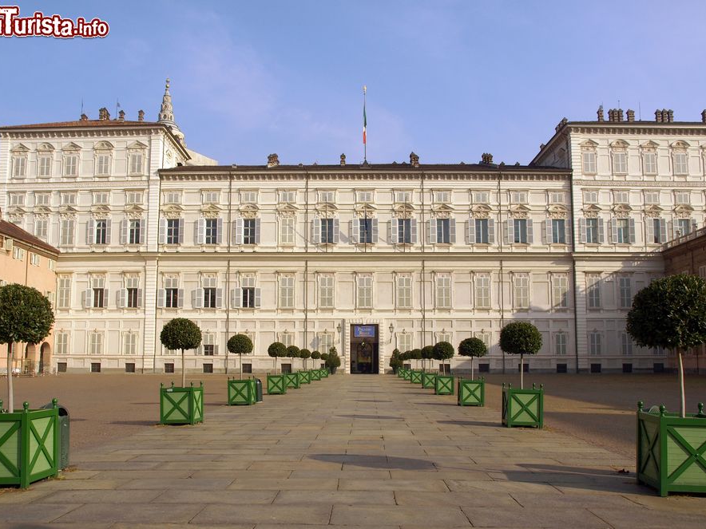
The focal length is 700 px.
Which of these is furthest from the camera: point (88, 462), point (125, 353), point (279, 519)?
point (125, 353)

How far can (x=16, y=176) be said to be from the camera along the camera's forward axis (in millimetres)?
58489

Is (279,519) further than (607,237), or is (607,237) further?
(607,237)

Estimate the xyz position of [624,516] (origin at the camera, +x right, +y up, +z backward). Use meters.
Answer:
(3.20, -2.98, -8.27)

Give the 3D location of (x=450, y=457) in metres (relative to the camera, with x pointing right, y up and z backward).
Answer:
(1.76, -3.47, -12.54)

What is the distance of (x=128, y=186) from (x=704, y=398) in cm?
4591

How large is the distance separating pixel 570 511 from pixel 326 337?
48.8 metres

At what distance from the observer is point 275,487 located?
9690 mm

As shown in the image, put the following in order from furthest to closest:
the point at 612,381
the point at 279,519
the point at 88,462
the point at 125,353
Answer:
the point at 125,353, the point at 612,381, the point at 88,462, the point at 279,519

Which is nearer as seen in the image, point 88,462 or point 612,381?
point 88,462

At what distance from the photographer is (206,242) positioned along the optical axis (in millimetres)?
57726

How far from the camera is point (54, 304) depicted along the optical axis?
57.0m

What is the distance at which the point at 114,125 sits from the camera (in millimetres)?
57972

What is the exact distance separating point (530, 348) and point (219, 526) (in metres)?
18.6

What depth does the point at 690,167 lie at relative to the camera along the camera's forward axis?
5833cm

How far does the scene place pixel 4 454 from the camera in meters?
9.53

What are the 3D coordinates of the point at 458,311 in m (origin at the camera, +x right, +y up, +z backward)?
(8.57, -3.85, -56.99)

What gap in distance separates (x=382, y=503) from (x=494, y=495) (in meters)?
1.63

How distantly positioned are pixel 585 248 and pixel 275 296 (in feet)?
84.3

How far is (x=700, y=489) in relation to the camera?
945cm

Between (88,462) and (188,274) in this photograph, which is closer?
(88,462)

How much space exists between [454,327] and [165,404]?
41.2 m

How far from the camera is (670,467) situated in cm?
951
